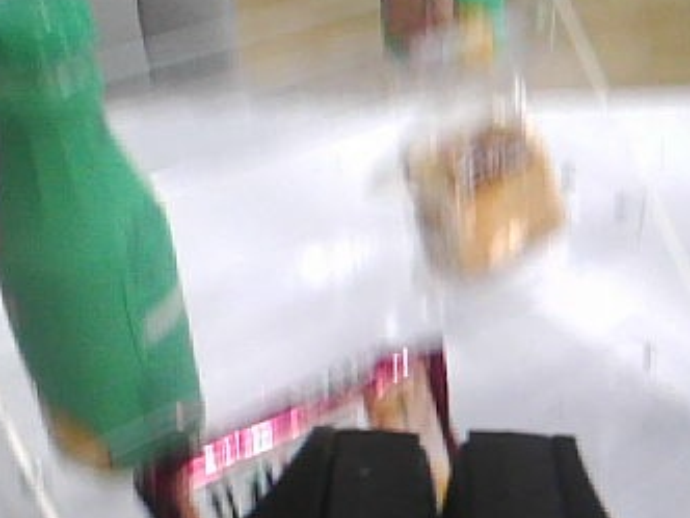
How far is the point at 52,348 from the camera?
39.8 centimetres

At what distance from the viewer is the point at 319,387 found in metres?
0.44

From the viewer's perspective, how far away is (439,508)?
0.334ft

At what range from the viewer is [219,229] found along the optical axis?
30.59 inches

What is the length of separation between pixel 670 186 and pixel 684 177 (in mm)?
17

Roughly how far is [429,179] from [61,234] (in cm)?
19.6

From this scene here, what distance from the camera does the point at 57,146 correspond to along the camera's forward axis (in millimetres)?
358

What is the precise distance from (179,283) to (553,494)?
1.073 feet

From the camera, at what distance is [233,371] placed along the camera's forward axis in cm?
63.5

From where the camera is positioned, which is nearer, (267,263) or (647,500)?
(647,500)

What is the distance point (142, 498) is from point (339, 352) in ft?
0.83

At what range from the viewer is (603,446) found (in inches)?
22.32

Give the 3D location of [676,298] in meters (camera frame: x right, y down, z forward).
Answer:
(0.223, 0.027, 0.671)

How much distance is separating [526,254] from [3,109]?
0.27 meters

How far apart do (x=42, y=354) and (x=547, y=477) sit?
1.081 feet

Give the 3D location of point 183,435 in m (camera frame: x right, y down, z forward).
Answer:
(-0.066, 0.073, 0.430)

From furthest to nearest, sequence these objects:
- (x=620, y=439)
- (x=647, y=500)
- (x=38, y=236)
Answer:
(x=620, y=439)
(x=647, y=500)
(x=38, y=236)

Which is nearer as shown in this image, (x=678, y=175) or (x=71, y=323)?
(x=71, y=323)

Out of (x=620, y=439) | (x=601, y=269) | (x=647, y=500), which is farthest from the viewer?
(x=601, y=269)

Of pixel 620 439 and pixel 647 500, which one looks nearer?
pixel 647 500

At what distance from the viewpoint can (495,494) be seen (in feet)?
0.32

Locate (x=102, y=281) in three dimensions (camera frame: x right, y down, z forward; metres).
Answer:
(-0.087, 0.008, 0.379)

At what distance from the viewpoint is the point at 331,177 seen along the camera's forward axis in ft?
2.73
